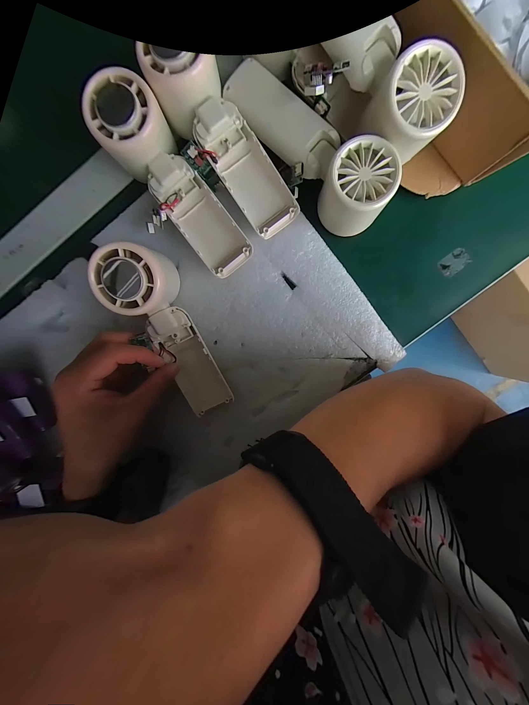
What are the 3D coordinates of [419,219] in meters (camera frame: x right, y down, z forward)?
(0.150, -0.129, 0.238)

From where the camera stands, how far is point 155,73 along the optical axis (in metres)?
0.181

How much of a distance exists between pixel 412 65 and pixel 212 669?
0.311 meters

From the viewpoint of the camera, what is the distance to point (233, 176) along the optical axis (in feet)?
0.702

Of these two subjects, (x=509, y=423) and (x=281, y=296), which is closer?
(x=509, y=423)

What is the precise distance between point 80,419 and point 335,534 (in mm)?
189

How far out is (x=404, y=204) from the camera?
0.768 ft

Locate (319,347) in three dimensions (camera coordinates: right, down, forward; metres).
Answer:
(0.056, -0.005, 0.250)

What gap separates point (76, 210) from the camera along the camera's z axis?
0.820 ft

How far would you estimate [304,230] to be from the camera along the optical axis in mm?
234

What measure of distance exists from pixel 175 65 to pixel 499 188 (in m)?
0.308

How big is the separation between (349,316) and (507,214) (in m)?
0.186

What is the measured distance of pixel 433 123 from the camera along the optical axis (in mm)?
173

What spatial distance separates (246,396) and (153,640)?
0.194m

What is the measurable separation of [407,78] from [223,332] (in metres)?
0.230

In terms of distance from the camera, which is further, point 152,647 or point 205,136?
point 205,136

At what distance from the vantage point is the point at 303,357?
0.820ft

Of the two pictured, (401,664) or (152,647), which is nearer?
(152,647)

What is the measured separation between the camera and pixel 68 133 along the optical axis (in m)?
0.235

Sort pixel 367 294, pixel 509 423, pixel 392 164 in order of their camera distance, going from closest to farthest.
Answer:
pixel 509 423 → pixel 392 164 → pixel 367 294

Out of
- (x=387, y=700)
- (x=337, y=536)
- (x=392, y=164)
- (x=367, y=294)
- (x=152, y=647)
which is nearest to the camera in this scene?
(x=152, y=647)

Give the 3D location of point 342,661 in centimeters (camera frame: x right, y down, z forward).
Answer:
(4.1, 16.2, 12.8)

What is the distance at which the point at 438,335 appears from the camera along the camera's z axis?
0.976 metres
